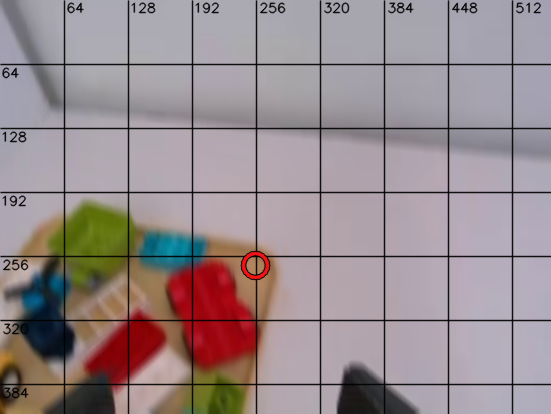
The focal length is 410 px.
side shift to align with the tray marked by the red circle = Right: 0.029 m.
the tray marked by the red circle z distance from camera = 0.401 m.
